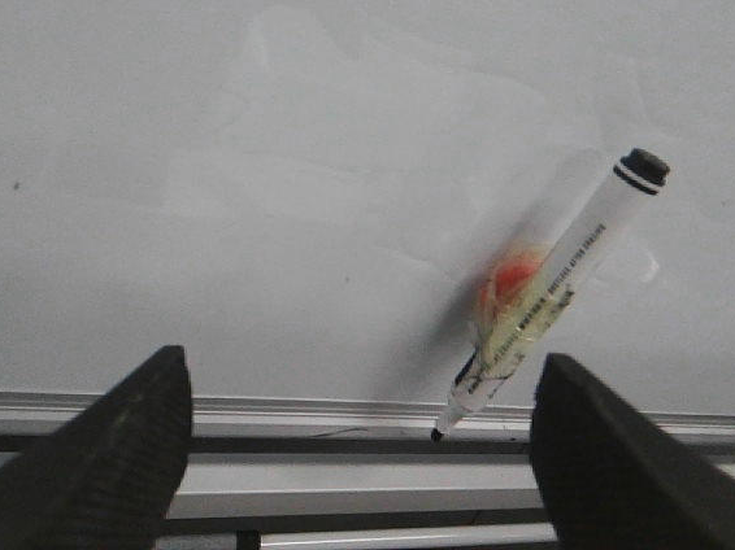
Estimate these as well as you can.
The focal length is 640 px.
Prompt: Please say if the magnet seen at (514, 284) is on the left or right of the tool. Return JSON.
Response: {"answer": "right"}

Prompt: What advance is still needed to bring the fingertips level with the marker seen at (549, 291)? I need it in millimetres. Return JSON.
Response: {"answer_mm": 93}

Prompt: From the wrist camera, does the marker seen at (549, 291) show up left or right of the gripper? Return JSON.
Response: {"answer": "right"}

